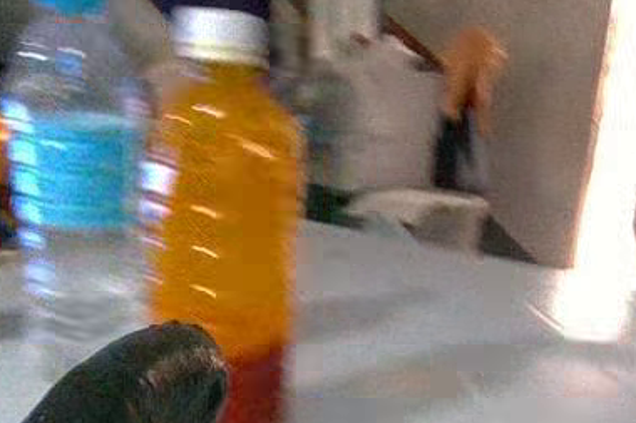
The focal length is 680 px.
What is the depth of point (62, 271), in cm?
34.3
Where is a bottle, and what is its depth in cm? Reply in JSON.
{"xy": [218, 209], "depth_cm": 26.0}
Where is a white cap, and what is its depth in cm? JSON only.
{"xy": [206, 34], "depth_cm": 25.5}
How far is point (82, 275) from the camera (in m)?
0.345
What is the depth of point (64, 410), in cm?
6.9
